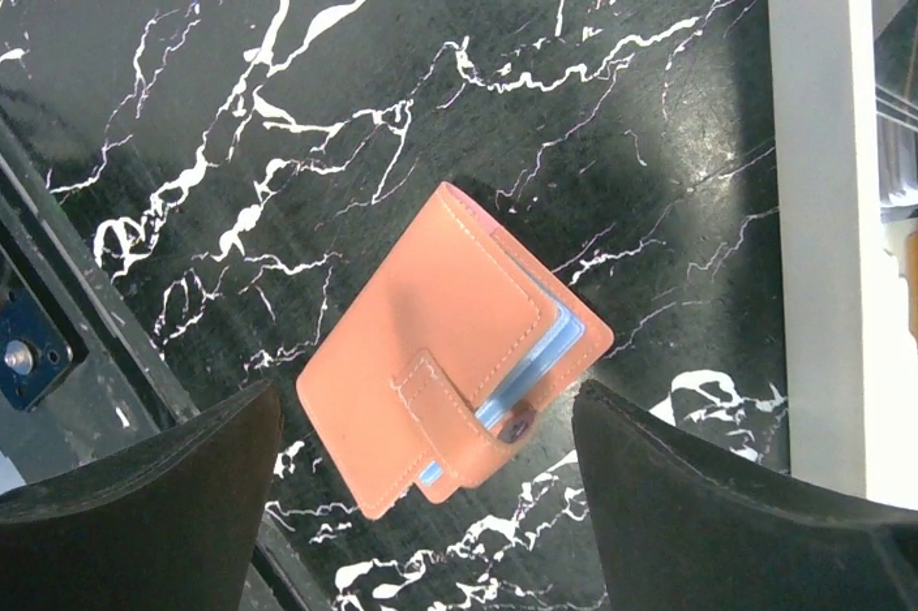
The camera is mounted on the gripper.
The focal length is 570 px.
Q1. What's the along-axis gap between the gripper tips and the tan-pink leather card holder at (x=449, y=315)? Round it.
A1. 4 centimeters

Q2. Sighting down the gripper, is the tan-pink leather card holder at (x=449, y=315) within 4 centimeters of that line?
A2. Yes

